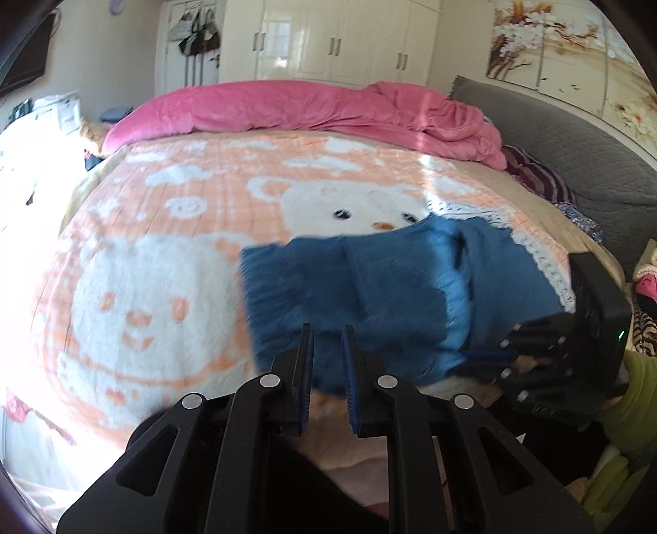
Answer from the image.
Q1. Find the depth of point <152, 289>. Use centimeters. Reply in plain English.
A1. In this image, the depth of point <152, 289> is roughly 20.9 cm.

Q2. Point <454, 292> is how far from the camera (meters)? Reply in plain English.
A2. The distance between the lens and point <454, 292> is 0.225 m.

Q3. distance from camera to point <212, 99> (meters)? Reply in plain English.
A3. Along the camera's viewing axis, point <212, 99> is 0.669 m out.

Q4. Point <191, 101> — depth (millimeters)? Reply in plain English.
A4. In camera coordinates, point <191, 101> has a depth of 648 mm.

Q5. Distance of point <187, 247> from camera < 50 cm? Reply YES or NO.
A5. YES

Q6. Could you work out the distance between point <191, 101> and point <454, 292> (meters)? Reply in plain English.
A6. The segment joining point <191, 101> and point <454, 292> has a length of 0.963 m.

